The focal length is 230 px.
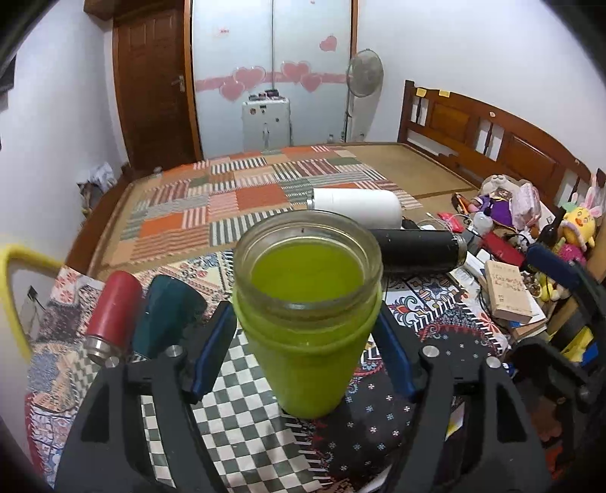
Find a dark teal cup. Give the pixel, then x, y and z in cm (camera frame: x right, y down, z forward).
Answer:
(163,315), at (-13.5, 6.8, 18.9)

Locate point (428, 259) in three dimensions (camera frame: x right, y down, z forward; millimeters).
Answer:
(166, 20, 275)

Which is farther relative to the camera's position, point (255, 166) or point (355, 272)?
point (255, 166)

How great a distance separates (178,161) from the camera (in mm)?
2339

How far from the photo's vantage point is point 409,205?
33.12 inches

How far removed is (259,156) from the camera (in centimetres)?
121.6

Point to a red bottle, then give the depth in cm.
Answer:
(112,315), 19.2 cm

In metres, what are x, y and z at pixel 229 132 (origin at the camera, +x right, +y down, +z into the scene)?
(-0.668, -1.015, 1.860)

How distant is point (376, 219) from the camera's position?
1.014 ft

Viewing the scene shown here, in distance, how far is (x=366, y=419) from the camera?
165 mm

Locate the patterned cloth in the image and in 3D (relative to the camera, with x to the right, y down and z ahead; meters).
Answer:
(379, 429), at (0.070, 0.169, 0.155)

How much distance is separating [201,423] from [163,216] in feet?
2.63

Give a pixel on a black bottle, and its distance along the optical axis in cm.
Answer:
(417,250), 27.3 cm

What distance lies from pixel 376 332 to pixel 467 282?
0.58 metres

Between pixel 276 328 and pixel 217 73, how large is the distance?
2.16 metres

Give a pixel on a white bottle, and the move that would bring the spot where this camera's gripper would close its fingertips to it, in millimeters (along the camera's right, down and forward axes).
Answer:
[356,206], offset (73, -87, 180)

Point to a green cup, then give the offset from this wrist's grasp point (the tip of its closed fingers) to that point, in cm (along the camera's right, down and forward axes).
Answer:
[309, 322], offset (0.2, -1.1, -6.2)

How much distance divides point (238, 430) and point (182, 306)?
13.4 centimetres

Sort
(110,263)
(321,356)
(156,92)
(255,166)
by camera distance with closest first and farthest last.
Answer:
(321,356) → (110,263) → (255,166) → (156,92)

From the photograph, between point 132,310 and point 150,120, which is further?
point 150,120

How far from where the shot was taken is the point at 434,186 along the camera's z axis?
39.68 inches

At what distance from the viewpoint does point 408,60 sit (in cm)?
118.8

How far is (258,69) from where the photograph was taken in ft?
5.17
